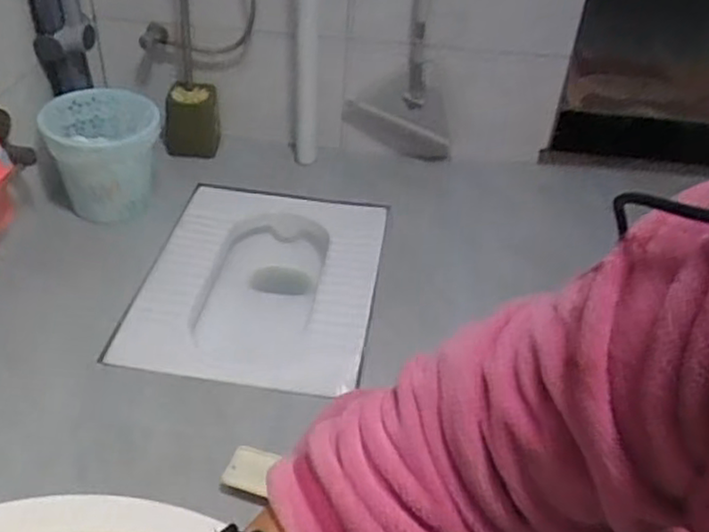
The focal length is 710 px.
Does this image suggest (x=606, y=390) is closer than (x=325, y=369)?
Yes

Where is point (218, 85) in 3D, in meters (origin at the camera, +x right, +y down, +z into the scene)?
(-0.319, -0.421, 1.638)

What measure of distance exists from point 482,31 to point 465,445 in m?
1.320

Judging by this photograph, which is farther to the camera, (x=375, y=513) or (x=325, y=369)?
(x=325, y=369)

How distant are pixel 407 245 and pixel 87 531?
931 mm

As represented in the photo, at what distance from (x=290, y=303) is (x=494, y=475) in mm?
1146

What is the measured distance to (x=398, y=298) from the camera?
1.372 metres

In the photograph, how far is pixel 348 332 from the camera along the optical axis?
1296 millimetres

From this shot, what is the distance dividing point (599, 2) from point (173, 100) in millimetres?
993

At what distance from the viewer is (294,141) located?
5.665 ft

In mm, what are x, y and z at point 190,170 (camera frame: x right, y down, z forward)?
(-371, -217, 1585)

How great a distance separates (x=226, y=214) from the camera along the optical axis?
151.1cm

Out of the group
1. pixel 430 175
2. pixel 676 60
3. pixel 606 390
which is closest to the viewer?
pixel 606 390

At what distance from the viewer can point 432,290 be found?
1.399 metres

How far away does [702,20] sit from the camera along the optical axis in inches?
71.34

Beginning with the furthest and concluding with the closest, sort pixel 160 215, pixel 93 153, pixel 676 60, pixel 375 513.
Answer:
pixel 676 60, pixel 160 215, pixel 93 153, pixel 375 513

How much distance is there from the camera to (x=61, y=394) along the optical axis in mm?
1080

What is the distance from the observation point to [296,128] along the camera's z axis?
1.702m

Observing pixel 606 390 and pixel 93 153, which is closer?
pixel 606 390

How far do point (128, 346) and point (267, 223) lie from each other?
1.573 ft

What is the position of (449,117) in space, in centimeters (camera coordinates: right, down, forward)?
(21.6, -33.7, 162.1)

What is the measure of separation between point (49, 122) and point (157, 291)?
442mm

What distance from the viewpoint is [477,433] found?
343mm
